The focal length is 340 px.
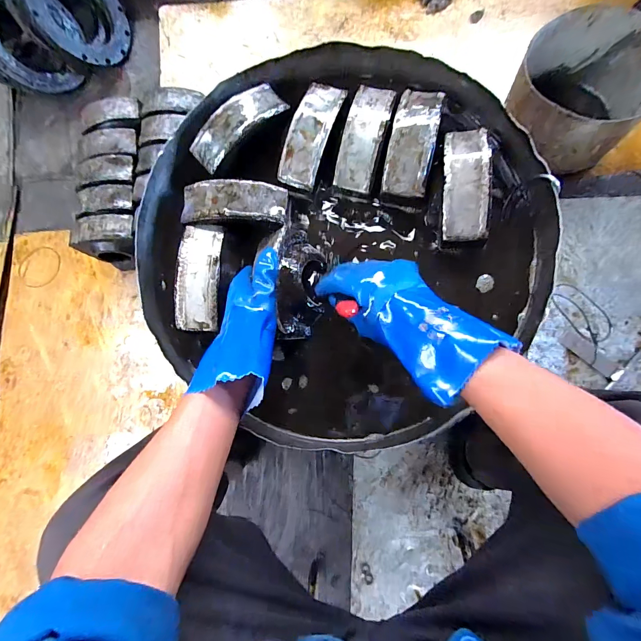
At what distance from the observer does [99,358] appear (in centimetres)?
92.3

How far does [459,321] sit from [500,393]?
7.3 cm

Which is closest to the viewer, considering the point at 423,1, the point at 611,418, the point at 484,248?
the point at 611,418

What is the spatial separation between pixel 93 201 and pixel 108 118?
0.212 metres

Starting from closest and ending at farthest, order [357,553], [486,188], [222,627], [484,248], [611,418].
[611,418], [222,627], [486,188], [484,248], [357,553]

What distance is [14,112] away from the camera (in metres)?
1.016

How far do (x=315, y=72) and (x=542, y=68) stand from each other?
61.7cm

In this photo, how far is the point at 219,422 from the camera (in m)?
0.354

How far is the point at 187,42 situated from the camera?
985 mm

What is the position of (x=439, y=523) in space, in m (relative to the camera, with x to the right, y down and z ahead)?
(0.261, 0.445, 0.741)

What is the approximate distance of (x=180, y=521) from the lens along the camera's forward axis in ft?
0.962

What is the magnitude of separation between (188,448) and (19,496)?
35.83 inches

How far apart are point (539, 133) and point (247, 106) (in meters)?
0.630

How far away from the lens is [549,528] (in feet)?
1.024

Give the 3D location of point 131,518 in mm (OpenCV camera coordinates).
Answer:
(-153, 160, 274)

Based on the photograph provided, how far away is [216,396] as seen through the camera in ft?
1.199

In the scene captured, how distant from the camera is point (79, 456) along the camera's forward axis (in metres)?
0.889

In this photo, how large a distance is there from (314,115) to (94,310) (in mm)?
820

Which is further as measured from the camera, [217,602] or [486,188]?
[486,188]

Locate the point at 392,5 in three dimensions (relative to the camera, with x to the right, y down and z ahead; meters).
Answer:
(0.199, -0.878, 0.943)

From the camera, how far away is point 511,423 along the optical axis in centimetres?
28.0

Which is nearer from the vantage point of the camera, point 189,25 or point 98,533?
point 98,533

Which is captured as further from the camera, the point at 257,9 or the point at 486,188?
the point at 257,9
